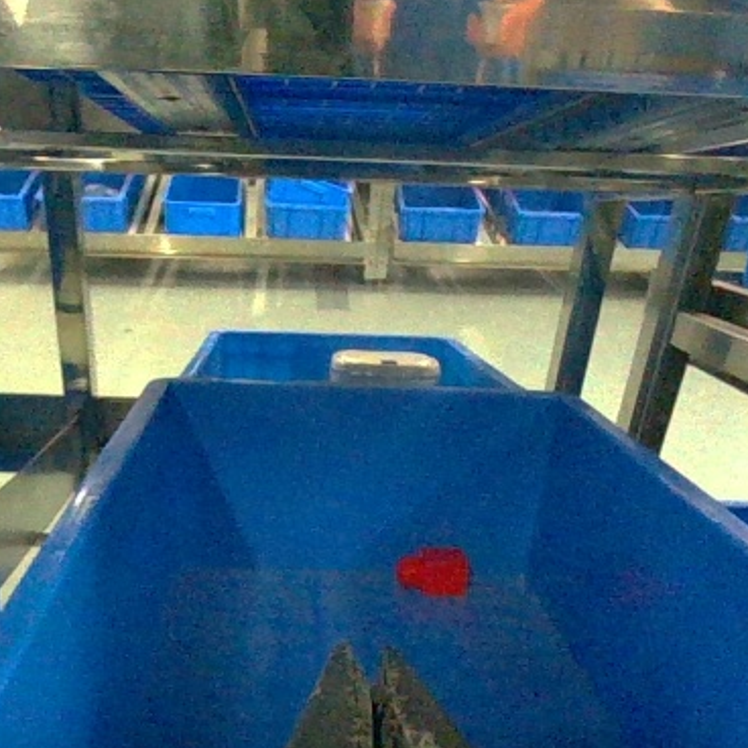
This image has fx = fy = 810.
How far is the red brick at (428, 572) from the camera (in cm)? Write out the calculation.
Actual span: about 6.3 cm
Endpoints: (397, 572), (470, 572)
Span in the image = 470 - 397 = 73 px
Depth = focal length * actual span / span in the image = 810 * 6.3 / 73 = 69.9 cm
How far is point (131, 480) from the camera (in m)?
0.501
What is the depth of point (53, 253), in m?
1.007
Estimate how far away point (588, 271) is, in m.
1.025
